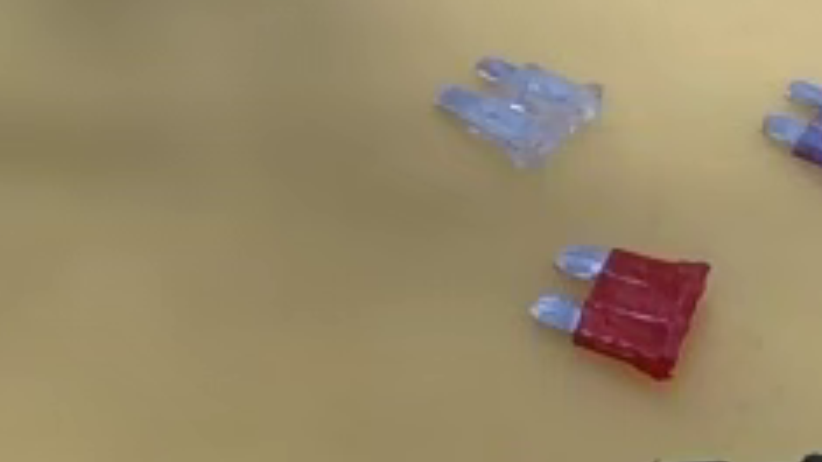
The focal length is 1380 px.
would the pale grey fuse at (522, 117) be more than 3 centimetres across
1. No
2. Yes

1.

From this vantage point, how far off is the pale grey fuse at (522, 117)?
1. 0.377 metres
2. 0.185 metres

2.

